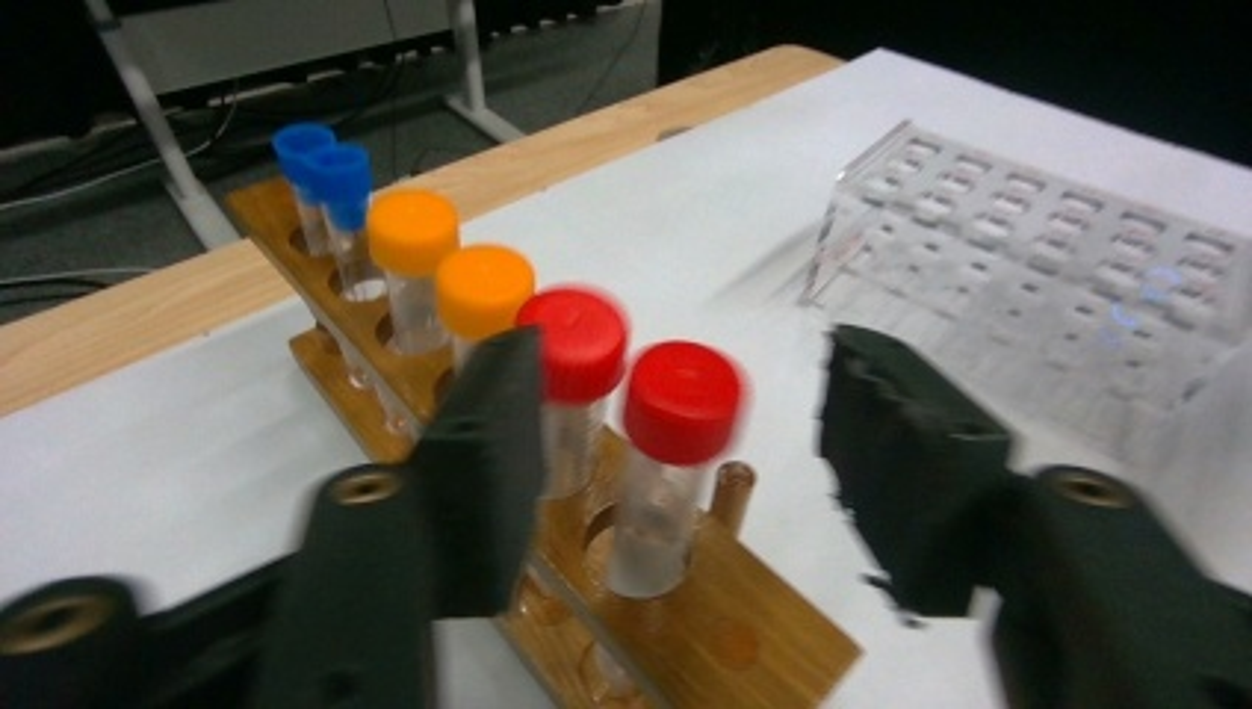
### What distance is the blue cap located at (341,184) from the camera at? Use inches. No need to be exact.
7 in

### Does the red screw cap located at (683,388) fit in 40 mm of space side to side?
yes

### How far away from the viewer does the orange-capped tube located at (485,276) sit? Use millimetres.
135 mm

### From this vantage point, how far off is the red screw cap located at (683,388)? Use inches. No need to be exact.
4 in

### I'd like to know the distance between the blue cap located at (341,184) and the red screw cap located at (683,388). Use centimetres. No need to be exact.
12 cm

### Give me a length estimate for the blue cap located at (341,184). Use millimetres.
22 mm

